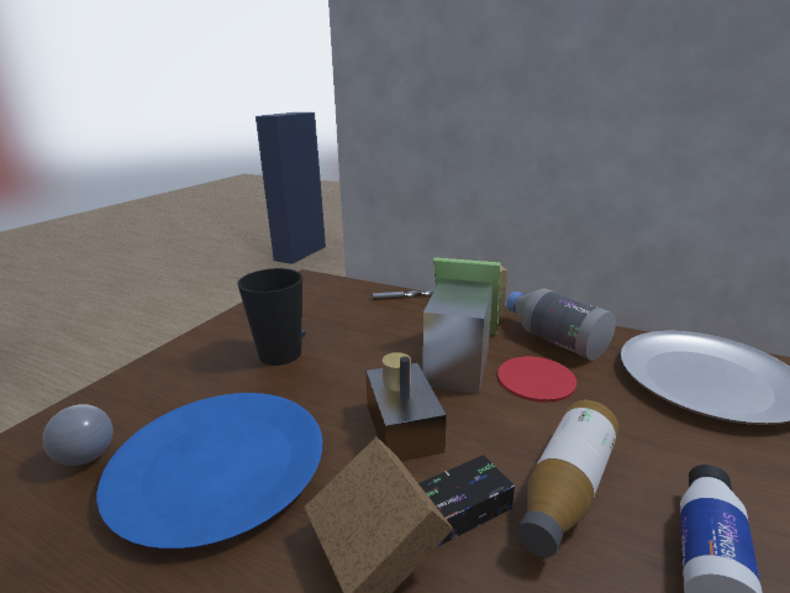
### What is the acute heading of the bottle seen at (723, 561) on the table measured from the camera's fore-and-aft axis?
27 deg.

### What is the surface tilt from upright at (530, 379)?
90 deg.

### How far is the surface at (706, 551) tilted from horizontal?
34 deg.

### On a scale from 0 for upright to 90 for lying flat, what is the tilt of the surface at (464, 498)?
90 deg.

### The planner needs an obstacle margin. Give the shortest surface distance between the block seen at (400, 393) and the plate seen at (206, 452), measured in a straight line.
5.6 centimetres.

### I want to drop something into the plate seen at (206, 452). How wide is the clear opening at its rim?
19.2 centimetres.

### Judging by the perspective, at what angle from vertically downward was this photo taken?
66 deg.

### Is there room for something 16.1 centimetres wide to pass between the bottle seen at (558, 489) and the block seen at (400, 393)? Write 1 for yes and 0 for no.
0

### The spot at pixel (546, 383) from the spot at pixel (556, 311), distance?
10.5 centimetres.

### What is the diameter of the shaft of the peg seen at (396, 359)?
3.0 centimetres.

